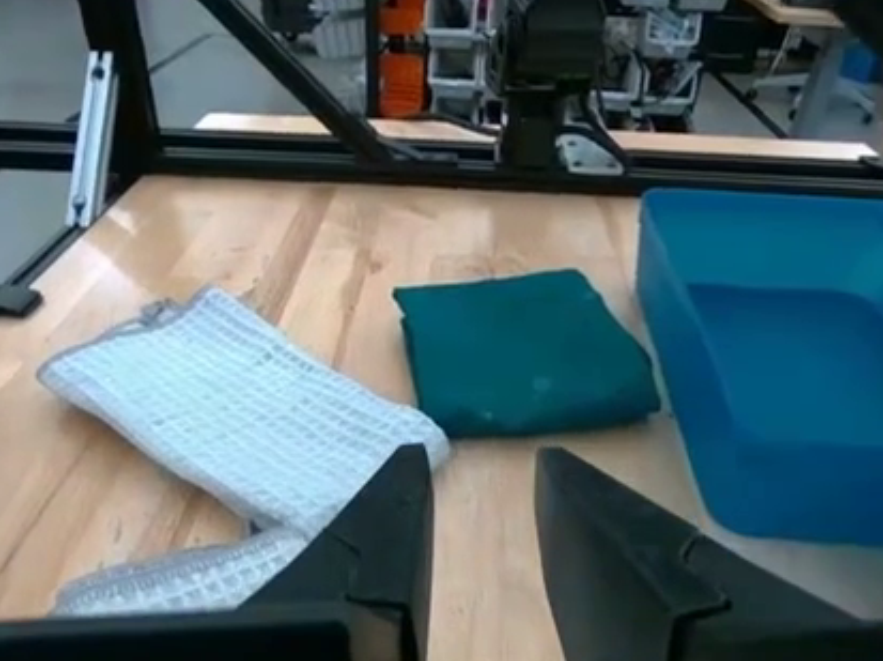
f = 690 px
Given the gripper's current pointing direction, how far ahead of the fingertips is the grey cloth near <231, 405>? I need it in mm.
227
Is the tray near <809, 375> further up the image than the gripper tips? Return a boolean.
True
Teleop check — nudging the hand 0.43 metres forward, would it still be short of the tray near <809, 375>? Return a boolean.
False
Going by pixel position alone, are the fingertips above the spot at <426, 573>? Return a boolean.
True
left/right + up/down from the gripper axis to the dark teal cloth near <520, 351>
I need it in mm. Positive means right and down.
(42, 79)
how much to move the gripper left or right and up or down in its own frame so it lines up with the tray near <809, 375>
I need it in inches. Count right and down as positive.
(8.7, 4.1)
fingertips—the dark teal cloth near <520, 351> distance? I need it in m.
0.285
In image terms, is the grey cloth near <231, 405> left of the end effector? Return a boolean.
True
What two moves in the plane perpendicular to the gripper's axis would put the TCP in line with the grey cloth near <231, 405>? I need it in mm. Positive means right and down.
(-111, 93)
